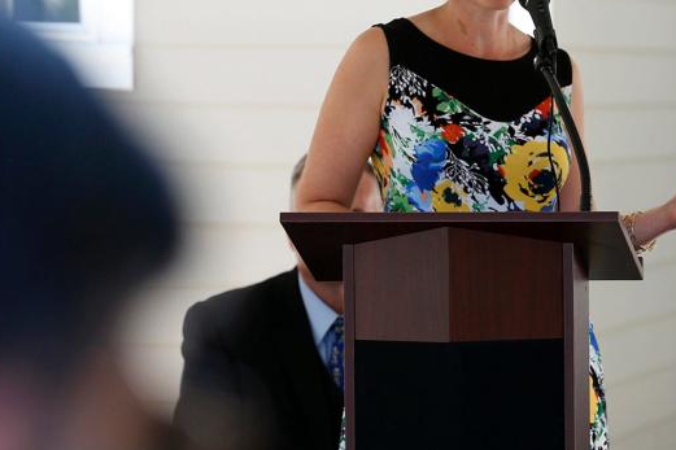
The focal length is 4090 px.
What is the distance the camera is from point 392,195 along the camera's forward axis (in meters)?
6.72

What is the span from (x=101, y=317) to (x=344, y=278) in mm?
4407

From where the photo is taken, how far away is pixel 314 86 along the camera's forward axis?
11271 millimetres

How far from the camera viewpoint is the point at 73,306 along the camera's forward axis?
1058mm

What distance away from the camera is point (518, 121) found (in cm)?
662

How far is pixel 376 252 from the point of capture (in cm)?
542

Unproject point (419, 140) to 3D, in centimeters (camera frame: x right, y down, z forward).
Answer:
(13, -14, 662)

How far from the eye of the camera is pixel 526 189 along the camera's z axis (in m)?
6.60

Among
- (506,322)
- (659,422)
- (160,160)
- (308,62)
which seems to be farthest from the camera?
(659,422)

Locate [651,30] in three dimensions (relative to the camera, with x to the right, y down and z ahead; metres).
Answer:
(1.02, -0.63, 13.33)

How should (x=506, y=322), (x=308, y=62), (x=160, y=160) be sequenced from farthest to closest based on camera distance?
(x=308, y=62), (x=506, y=322), (x=160, y=160)

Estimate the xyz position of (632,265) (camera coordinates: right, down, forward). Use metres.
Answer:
(0.39, 0.05, 5.46)

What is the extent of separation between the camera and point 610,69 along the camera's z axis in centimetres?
1254

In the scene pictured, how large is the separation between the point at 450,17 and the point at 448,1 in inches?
4.1

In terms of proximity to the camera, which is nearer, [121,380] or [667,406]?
[121,380]

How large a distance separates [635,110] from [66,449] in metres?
11.9

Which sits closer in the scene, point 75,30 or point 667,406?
point 75,30

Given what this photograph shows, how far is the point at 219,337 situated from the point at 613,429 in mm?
4160

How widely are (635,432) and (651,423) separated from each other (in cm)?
31

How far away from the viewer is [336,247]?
556cm

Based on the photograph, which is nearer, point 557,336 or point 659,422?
point 557,336

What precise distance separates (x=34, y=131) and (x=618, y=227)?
3996 millimetres

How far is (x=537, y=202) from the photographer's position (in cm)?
661
